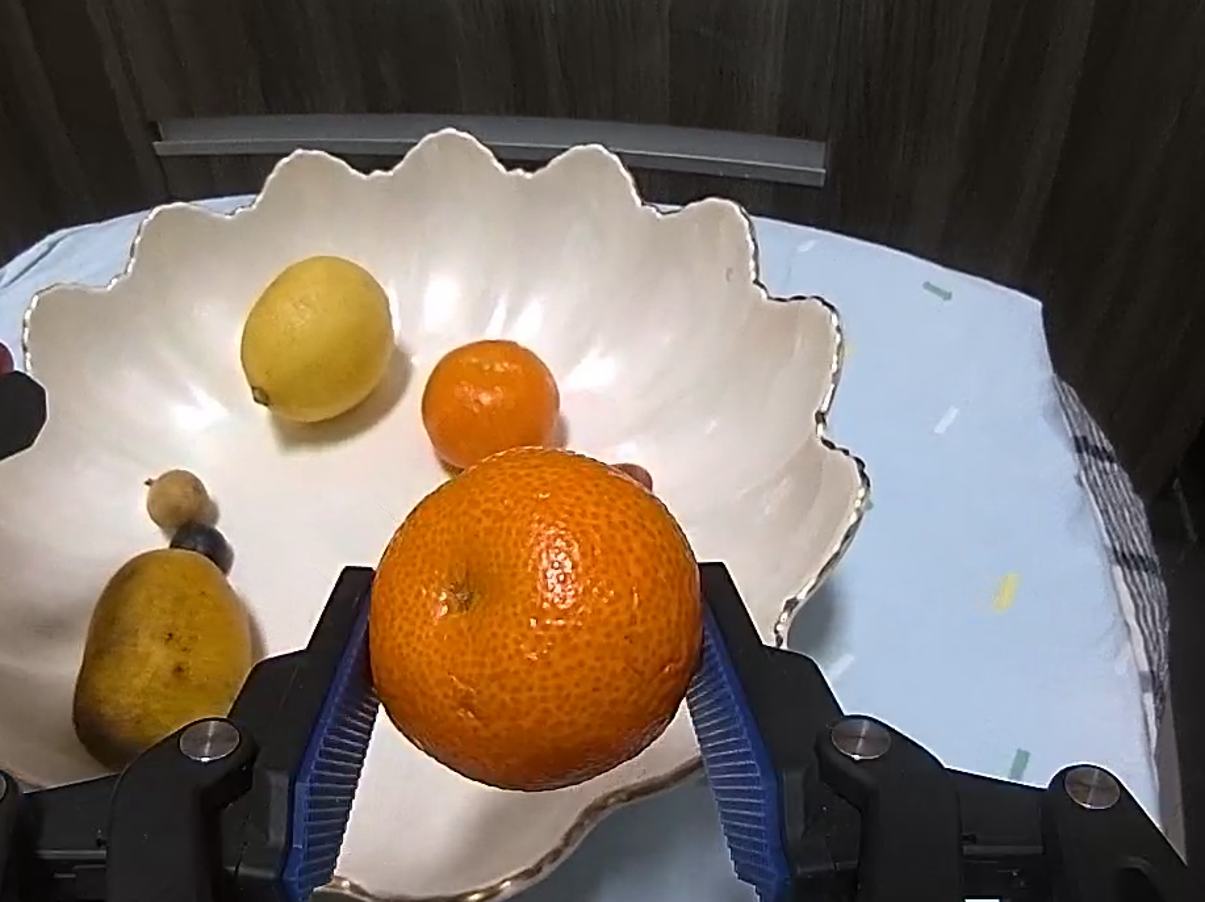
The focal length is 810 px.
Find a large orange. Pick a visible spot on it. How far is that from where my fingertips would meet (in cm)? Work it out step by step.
Where the fingertips would meet: at (537, 597), depth ≈ 12.9 cm
Large orange: at (536, 617), depth ≈ 9.0 cm
Ahead = object depth − fingertip depth = 9.0 − 12.9 = -3.9 cm
Right of the fingertips ≈ 0.0 cm
Down from the fingertips ≈ -0.9 cm
Distance = √(ahead² + right² + down²) = √((-3.9)² + 0.0² + (-0.9)²) = 4.0 cm
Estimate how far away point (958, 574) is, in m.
0.229
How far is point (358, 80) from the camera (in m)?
0.594
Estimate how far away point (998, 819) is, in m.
0.063
